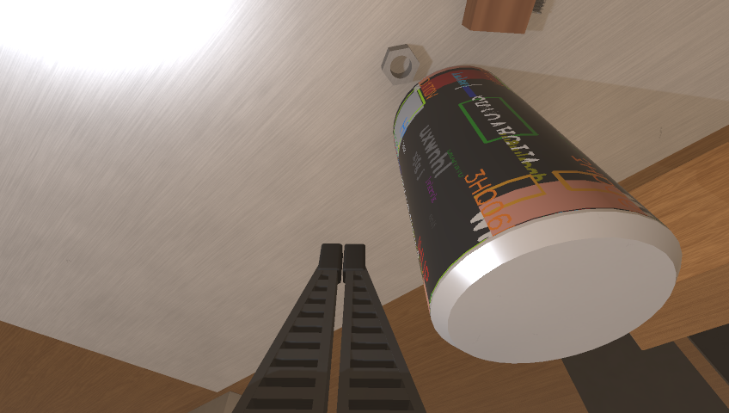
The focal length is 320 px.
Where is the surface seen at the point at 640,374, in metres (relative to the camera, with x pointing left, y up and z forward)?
(-1.175, -0.717, 1.358)

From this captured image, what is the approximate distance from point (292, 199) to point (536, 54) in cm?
16.1

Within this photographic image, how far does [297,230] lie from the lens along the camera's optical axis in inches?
9.09

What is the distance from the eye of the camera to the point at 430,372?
85.05 inches

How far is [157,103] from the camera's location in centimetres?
17.1

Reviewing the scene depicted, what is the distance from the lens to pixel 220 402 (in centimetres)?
225.8

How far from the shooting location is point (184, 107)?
0.17 meters

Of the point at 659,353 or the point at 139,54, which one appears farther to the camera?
the point at 659,353

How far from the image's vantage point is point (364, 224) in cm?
22.9

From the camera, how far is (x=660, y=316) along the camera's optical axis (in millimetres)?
1091

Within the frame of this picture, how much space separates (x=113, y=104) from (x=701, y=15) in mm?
297

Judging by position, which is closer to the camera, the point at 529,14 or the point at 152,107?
the point at 529,14

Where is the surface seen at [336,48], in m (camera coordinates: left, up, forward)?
(0.014, 0.077, 0.156)

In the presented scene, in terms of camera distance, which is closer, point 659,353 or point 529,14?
point 529,14

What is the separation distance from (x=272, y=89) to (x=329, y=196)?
0.07 m

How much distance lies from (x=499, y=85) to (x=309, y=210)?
138mm

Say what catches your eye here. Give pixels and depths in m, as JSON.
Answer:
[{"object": "nut", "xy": [407, 72], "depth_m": 0.159}, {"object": "can", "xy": [521, 226], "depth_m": 0.072}]

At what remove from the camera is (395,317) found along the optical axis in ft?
5.70
